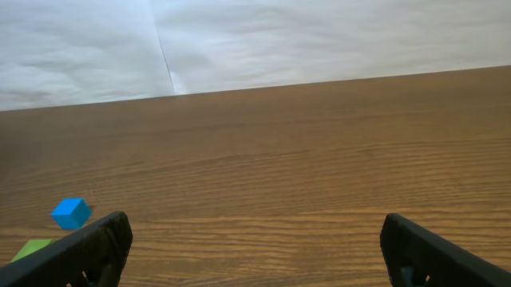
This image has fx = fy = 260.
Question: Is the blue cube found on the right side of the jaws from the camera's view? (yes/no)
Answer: no

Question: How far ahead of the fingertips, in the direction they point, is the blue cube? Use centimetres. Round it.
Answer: 16 centimetres

